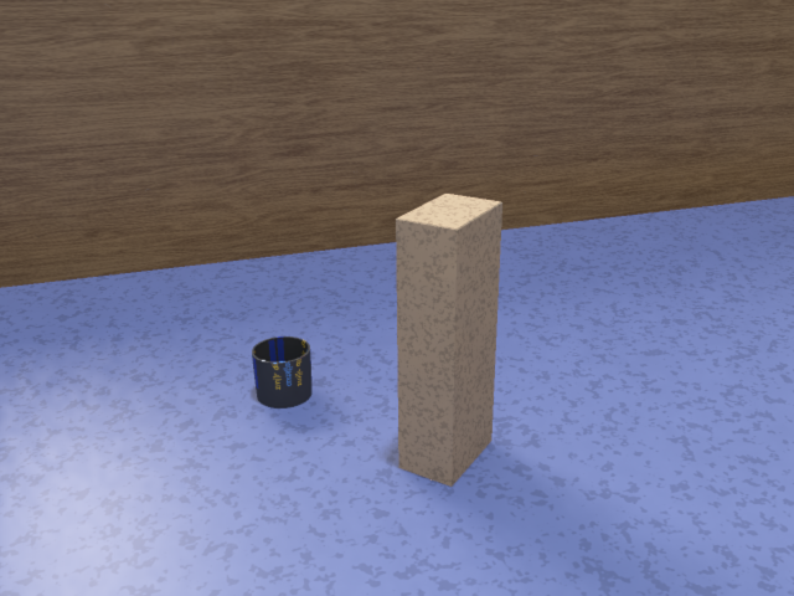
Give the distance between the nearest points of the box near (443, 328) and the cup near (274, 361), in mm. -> Approximately 121 mm.
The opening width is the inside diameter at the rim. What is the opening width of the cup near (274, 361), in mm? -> Approximately 48 mm.
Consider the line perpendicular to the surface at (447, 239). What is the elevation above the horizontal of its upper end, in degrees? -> Approximately 0 degrees.
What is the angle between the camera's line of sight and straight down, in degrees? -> Approximately 66 degrees.
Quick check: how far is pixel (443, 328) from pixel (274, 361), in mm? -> Approximately 236 mm.
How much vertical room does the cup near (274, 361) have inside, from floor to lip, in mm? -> Approximately 41 mm.
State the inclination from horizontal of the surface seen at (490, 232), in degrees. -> Approximately 90 degrees.
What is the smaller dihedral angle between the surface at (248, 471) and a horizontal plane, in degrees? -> Approximately 0 degrees.
